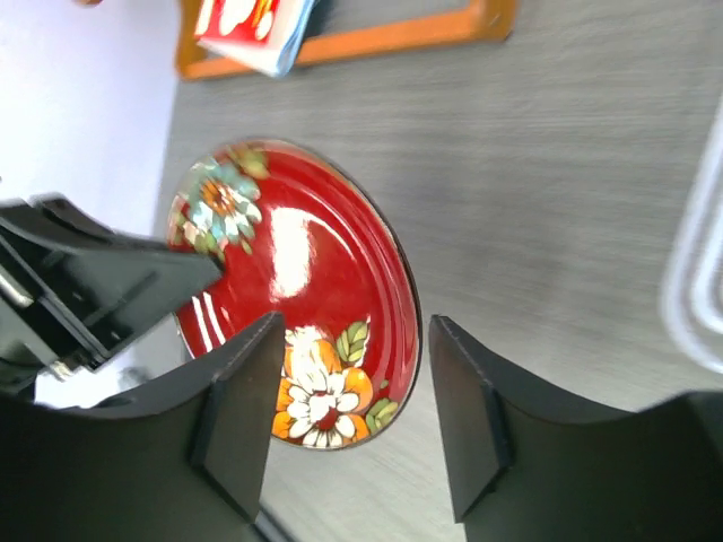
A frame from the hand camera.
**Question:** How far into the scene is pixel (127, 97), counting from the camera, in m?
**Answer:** 0.663 metres

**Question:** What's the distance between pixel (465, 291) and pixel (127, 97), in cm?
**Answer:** 61.9 centimetres

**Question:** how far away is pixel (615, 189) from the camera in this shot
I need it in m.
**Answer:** 0.251 metres

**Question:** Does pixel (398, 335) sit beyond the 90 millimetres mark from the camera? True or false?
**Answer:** True

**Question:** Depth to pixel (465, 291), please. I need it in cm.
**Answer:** 31.3 centimetres

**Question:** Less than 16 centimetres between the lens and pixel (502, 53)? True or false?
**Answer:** False

